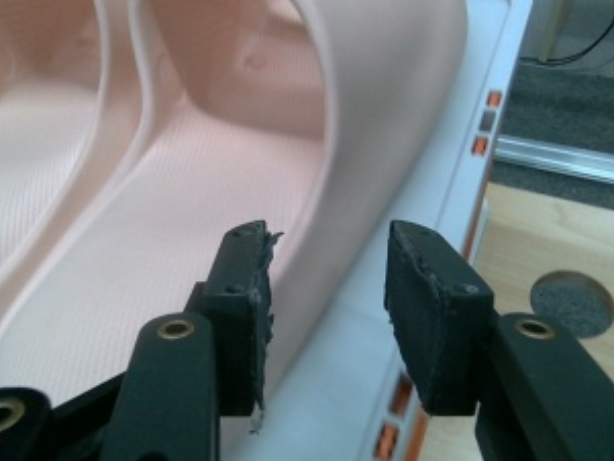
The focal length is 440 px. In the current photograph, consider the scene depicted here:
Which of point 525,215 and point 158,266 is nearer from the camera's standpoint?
point 158,266

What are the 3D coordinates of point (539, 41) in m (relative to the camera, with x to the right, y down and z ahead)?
(0.687, -0.559, 1.332)

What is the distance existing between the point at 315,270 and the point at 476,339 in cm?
7.5

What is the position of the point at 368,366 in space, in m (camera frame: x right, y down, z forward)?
(0.021, 0.046, 0.151)

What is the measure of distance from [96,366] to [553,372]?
0.139 m

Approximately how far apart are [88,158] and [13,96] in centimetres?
7.5

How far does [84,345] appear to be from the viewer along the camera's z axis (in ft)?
0.511

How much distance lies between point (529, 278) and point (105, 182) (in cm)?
28.0

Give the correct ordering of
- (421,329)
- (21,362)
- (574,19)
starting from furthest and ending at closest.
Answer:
(574,19) > (21,362) > (421,329)

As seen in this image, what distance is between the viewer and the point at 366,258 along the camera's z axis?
0.171 meters

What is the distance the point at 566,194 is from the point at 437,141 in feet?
3.491

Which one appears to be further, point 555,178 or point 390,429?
point 555,178

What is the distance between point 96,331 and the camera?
15.9 centimetres

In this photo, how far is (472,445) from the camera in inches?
10.35

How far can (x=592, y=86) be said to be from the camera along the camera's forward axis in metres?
1.262

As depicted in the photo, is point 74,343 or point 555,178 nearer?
point 74,343

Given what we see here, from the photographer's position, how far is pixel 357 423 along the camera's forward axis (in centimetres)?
14.5

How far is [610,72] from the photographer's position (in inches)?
50.33

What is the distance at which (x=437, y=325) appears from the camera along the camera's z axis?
0.077 meters

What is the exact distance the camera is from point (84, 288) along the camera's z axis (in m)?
0.171

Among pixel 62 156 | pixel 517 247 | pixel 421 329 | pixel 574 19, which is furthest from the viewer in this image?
pixel 574 19

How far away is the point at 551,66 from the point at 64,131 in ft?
4.821

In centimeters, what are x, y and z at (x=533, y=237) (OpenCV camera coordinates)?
(16.7, 0.5, 33.2)
